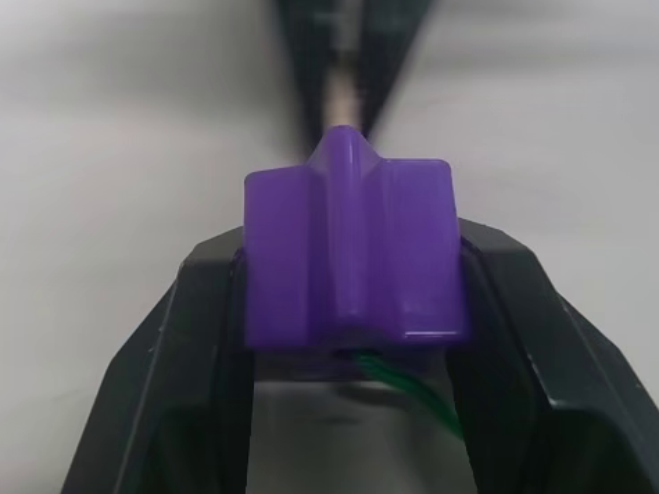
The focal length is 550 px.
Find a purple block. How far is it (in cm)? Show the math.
Location: (350, 253)
Opposite edges: (346, 125), (358, 348)
Size in pixels = sqrt((358 - 346)^2 + (348 - 125)^2) = 223 px
Actual size ≈ 3.0 cm
Depth = focal length * actual size / size in pixels = 550 * 3.0 / 223 = 7.4 cm
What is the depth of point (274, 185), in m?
0.083
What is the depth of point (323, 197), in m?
0.076
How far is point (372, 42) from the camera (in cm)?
10.3
